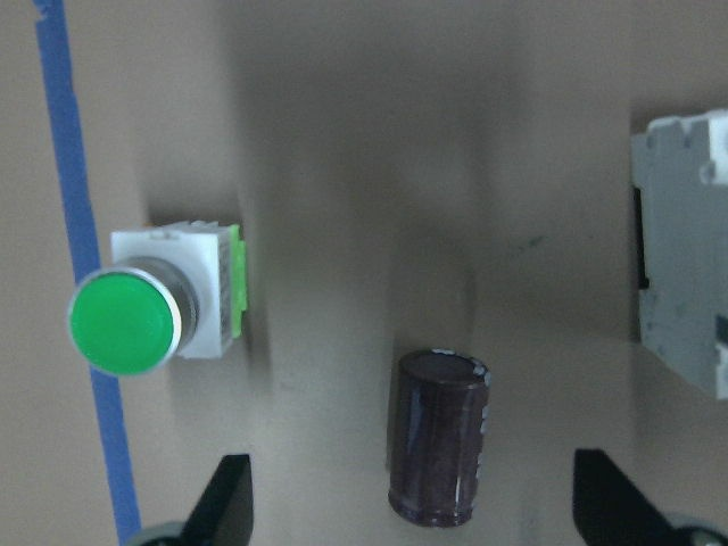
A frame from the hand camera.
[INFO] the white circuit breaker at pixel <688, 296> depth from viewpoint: 0.153 metres
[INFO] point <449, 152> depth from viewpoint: 0.173 metres
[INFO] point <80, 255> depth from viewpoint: 0.179 metres
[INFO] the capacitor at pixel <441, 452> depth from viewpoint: 0.165 metres
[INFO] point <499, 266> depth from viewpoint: 0.180 metres
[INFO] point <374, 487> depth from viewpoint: 0.197 metres
